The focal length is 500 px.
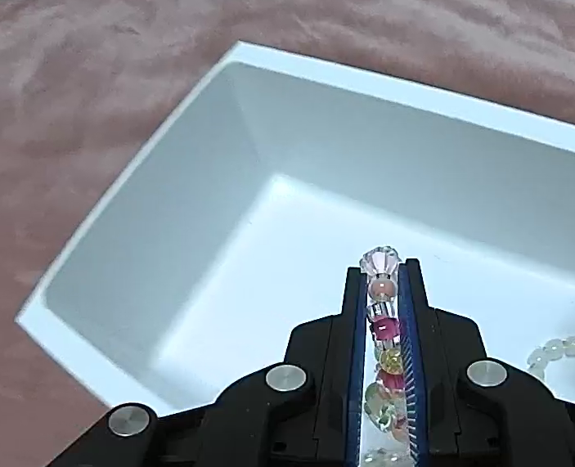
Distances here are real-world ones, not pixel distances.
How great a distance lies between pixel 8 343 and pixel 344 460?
0.298m

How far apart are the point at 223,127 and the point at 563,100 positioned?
215 millimetres

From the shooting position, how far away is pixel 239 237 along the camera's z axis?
0.313 meters

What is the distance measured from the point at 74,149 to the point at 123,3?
21.3 cm

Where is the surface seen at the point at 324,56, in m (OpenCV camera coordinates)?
(0.025, -0.130, 0.354)

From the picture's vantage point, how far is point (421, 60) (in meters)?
0.330

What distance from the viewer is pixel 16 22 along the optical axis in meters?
0.527

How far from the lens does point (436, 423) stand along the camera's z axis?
0.243 ft

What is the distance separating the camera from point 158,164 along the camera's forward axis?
241 mm

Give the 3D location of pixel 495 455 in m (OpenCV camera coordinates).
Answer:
(0.030, 0.035, 0.067)

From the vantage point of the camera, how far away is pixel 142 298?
260mm

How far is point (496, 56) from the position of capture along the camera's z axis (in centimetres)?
31.7

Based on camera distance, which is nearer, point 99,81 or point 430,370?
point 430,370

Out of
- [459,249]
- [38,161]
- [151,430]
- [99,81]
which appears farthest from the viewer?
[99,81]

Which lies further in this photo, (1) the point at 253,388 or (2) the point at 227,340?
(2) the point at 227,340

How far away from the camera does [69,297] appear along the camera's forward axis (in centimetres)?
21.6

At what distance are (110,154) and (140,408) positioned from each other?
317 millimetres

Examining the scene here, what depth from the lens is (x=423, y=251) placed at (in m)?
0.278

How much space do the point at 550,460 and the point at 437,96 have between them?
17.6 cm

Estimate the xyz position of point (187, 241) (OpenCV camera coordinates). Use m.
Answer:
(-0.056, 0.006, 0.278)

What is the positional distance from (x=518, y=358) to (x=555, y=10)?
28.3 centimetres

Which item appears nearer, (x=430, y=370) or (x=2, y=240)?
(x=430, y=370)

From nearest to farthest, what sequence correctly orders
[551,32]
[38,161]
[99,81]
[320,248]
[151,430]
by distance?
[151,430]
[320,248]
[551,32]
[38,161]
[99,81]
